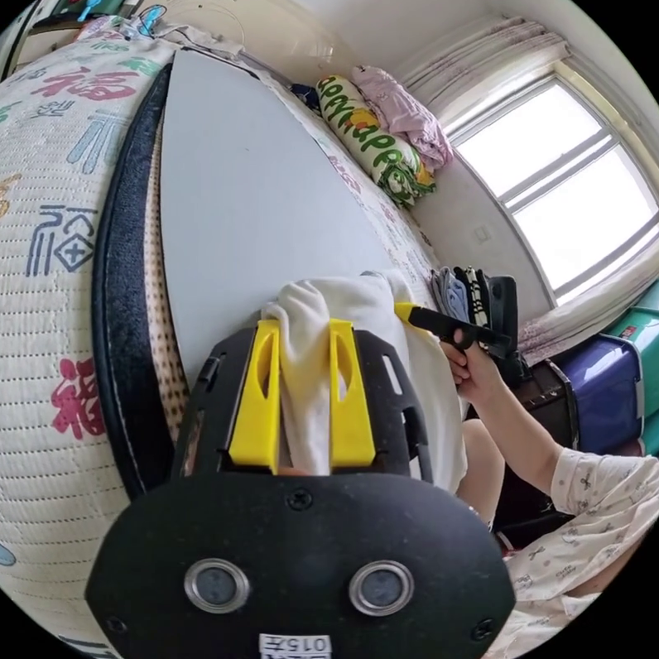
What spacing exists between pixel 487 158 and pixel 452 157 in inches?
23.00

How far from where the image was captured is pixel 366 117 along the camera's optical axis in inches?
43.42

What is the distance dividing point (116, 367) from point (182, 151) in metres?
0.29

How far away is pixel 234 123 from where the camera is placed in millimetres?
338

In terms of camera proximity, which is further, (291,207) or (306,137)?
(306,137)

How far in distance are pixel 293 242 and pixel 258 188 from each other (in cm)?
10.6

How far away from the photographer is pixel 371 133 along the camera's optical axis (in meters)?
1.09

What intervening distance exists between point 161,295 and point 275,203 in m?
0.23

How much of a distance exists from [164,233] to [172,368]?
0.407 feet

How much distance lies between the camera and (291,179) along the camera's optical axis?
38.4cm

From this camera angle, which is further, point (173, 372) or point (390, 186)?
point (390, 186)

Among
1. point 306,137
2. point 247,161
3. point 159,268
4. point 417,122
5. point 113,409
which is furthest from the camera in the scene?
point 417,122

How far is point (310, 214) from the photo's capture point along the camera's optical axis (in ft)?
1.22

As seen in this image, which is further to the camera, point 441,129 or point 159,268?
point 441,129

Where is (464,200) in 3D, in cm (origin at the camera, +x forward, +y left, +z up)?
(144.1, -104.5, 94.6)

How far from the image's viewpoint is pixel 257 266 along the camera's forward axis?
0.23m

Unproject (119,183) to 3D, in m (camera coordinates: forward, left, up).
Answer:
(0.141, 0.207, 0.146)

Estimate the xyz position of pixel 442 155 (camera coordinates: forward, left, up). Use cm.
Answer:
(127.2, -84.5, 121.5)

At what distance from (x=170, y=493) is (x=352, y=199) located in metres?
0.69

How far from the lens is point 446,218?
1.56 metres

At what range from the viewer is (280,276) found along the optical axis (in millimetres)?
255

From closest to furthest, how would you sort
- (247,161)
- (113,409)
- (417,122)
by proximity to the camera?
(113,409) < (247,161) < (417,122)

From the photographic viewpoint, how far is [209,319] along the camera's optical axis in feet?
0.56
